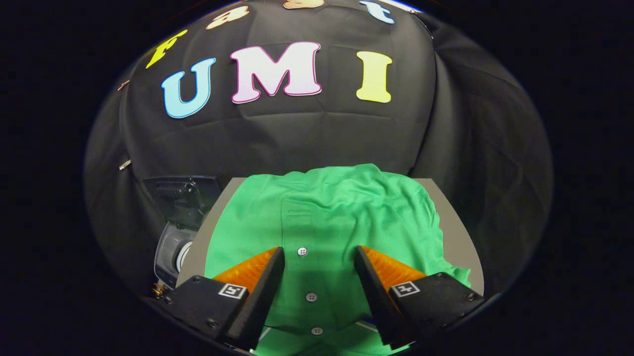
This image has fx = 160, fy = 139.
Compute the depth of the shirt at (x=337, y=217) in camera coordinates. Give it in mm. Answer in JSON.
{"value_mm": 170}
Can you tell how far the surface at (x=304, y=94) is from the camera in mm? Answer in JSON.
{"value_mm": 543}
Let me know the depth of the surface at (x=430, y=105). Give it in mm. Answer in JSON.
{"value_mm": 571}
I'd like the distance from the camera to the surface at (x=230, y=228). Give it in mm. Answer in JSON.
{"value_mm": 157}
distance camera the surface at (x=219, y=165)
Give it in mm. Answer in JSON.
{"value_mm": 672}
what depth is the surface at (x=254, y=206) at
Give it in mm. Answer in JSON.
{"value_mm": 182}
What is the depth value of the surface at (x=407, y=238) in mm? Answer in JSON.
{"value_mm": 140}
